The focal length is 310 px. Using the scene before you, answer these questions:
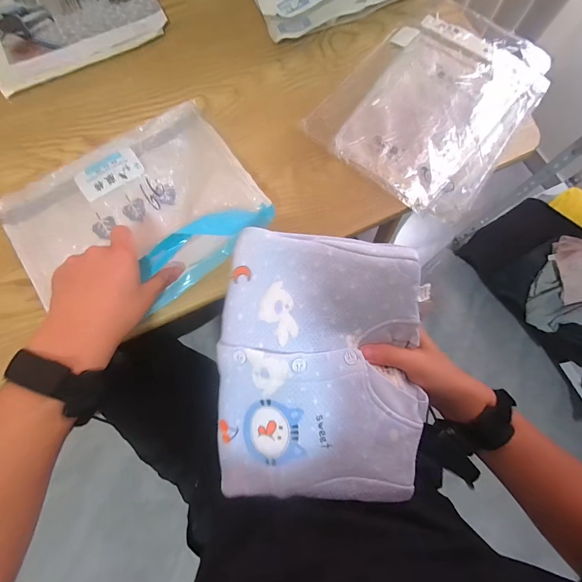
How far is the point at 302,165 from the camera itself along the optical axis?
16.73 inches

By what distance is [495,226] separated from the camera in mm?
1050

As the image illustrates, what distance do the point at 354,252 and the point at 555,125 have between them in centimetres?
132.8

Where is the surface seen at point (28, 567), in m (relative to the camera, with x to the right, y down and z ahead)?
(-0.788, 0.831, 0.930)

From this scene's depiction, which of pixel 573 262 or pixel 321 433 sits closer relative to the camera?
pixel 321 433

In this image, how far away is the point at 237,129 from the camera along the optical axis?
0.429 metres

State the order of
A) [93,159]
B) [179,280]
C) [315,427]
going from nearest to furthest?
1. [315,427]
2. [179,280]
3. [93,159]

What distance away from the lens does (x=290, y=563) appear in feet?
0.887

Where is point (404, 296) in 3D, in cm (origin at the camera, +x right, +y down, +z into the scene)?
(11.1, 0.6, 30.5)

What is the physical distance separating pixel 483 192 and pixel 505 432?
3.850 ft

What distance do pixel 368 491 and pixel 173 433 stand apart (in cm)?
34.2

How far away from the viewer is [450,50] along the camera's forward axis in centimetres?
46.8

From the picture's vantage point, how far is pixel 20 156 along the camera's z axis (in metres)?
0.425

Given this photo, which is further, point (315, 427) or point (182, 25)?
point (182, 25)

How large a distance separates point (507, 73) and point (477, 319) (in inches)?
32.80

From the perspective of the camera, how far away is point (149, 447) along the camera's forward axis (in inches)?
19.49

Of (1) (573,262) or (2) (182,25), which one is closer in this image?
(2) (182,25)

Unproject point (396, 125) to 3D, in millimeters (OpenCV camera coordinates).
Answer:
(149, -231, 440)

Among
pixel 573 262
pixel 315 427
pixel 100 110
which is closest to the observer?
pixel 315 427

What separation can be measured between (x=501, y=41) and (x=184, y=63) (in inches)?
18.52

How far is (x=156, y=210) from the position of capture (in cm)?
40.2

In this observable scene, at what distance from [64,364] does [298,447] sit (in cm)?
20.7

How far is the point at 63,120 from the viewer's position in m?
0.440
